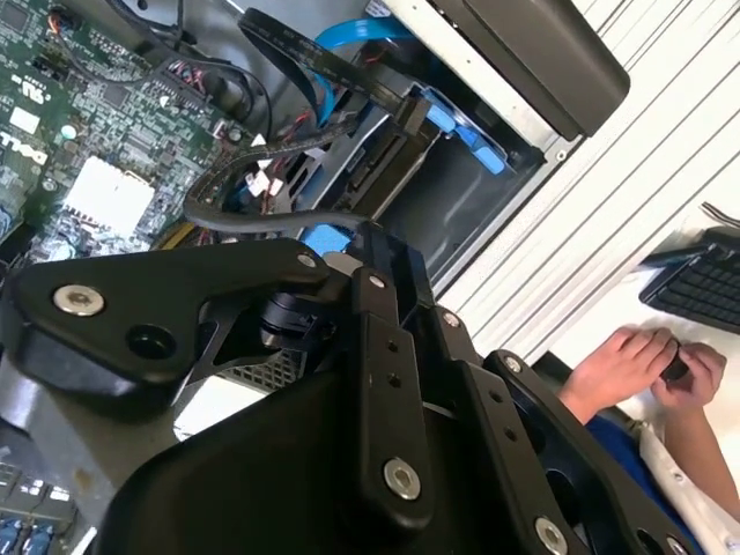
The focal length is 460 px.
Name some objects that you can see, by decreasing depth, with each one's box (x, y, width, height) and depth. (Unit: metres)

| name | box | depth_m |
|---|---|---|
| black keyboard | [639, 227, 101, 107] | 0.605 |
| green circuit board | [0, 0, 236, 260] | 0.287 |
| blue flat cable | [316, 17, 98, 109] | 0.170 |

